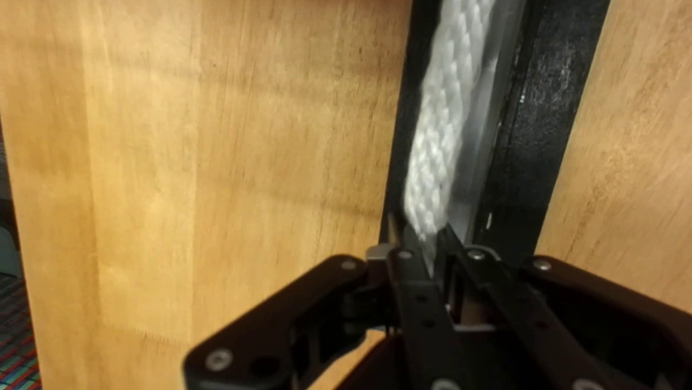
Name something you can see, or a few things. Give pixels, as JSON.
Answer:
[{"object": "rope", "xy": [444, 124]}]

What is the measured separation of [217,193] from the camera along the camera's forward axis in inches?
10.16

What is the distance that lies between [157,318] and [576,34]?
31.9 cm

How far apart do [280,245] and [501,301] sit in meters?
0.185

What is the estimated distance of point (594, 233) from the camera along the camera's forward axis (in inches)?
8.78

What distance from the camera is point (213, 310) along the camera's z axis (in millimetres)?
292

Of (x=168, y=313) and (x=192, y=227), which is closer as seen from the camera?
(x=192, y=227)

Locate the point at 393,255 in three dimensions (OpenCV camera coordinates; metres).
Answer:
(0.015, 0.019, 0.127)

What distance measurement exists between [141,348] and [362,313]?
0.901ft

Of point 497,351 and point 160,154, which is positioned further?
point 160,154

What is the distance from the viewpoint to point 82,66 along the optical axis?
24.5 cm

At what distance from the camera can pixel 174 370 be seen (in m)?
0.321

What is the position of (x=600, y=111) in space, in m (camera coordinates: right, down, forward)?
(0.128, -0.043, 0.201)

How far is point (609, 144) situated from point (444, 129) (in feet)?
0.395

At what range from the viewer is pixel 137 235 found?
0.281 meters

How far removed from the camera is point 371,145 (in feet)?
0.749

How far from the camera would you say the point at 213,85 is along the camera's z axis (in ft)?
0.767

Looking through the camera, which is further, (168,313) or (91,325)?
(91,325)
